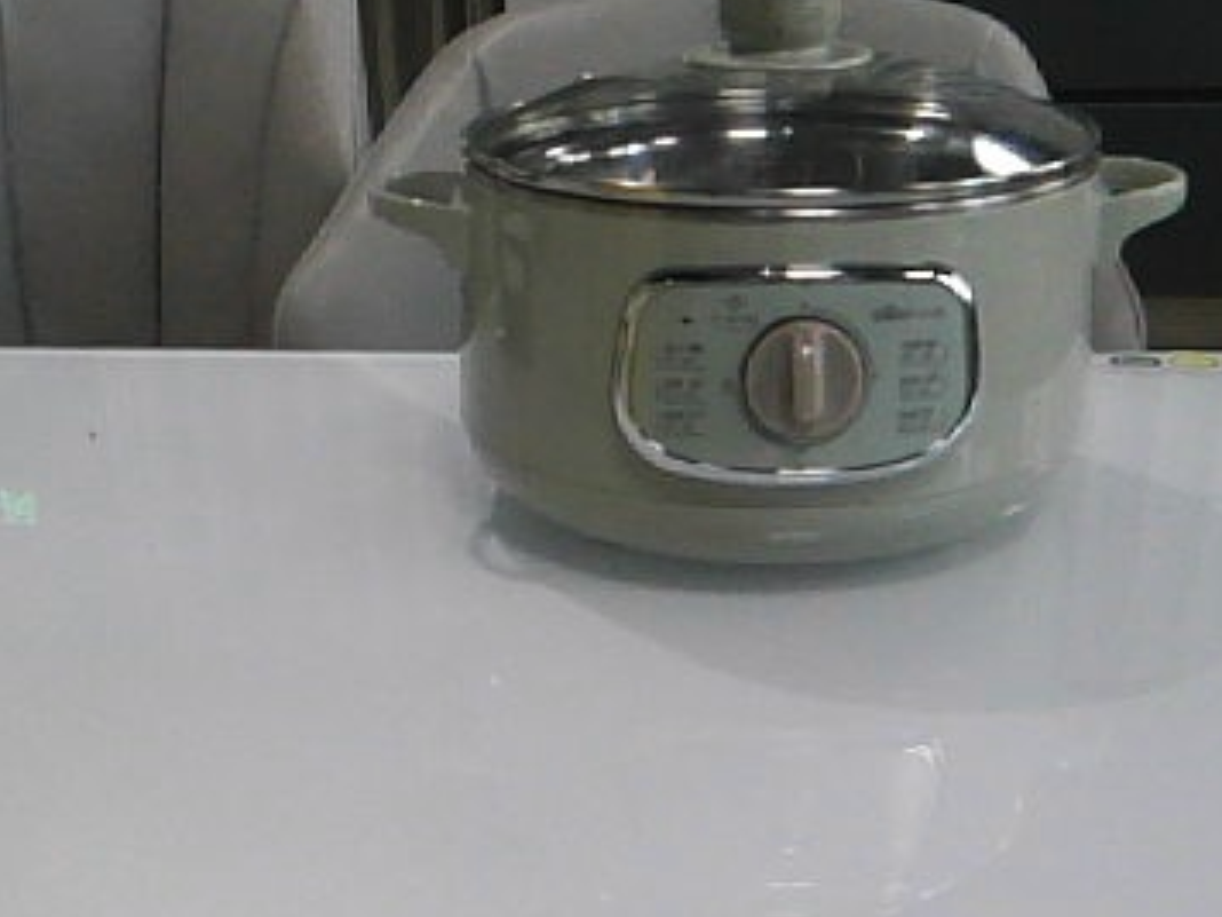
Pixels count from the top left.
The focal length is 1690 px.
Prompt: Grasp planning: width of the pot at <780, 276>? I need it in inches. Answer in JSON.
Response: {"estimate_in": 10.0}

Prompt: Depth estimate for the pot at <780, 276>, please. I need it in inches. Answer in JSON.
Response: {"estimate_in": 21.5}

Prompt: What is the distance between the camera and the lid at <787, 121>? I need it in inches. Answer in JSON.
Response: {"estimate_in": 23.6}

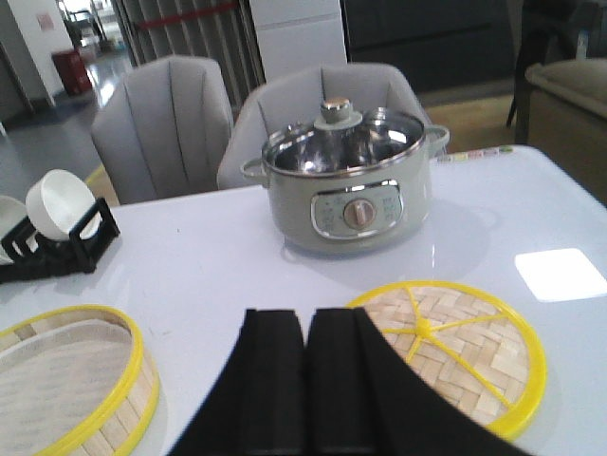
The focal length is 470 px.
Prompt: Grasp planning: width of the grey electric pot at <344, 178>? I need it in inches. Answer in JSON.
Response: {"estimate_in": 9.7}

Prompt: Depth estimate for the lid at <346, 142>, please. I need it in inches. Answer in JSON.
Response: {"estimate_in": 25.6}

Prompt: What is the distance between the camera and the grey electric pot at <344, 178>? I need it in inches. Answer in JSON.
Response: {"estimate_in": 23.0}

